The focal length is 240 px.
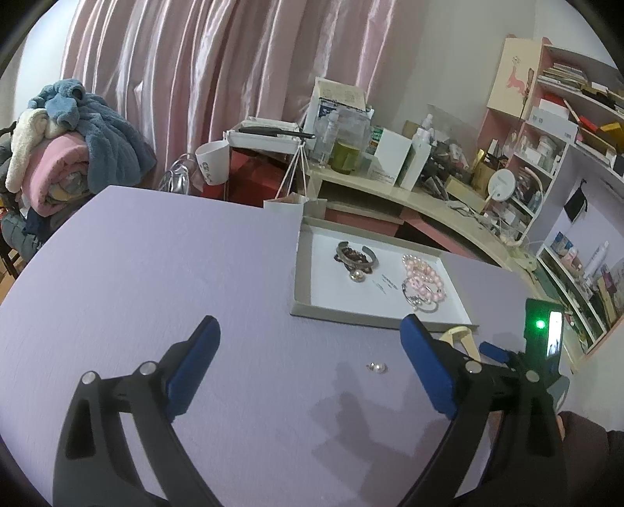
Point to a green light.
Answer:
(540, 323)

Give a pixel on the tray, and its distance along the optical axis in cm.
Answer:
(351,314), 27.0 cm

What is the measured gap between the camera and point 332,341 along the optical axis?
0.26m

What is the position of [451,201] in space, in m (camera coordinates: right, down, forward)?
(0.618, -0.236, 0.909)

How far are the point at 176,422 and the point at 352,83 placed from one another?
1166 mm

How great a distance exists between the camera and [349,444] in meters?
0.17

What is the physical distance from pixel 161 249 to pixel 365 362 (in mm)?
311

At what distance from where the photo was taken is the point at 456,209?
869 millimetres

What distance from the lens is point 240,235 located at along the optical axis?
0.37 m

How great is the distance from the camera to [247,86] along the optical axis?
791mm

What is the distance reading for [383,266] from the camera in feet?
1.30

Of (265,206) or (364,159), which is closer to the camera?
(265,206)

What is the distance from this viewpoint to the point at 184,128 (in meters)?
0.83

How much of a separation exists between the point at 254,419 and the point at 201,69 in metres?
1.06

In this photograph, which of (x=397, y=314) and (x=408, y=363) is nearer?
(x=408, y=363)

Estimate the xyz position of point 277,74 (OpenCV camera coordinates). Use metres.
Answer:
(-0.132, -0.709, 0.740)

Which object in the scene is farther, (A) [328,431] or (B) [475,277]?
(B) [475,277]

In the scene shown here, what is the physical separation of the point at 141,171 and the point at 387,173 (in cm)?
104.4

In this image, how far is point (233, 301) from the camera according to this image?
27.0cm
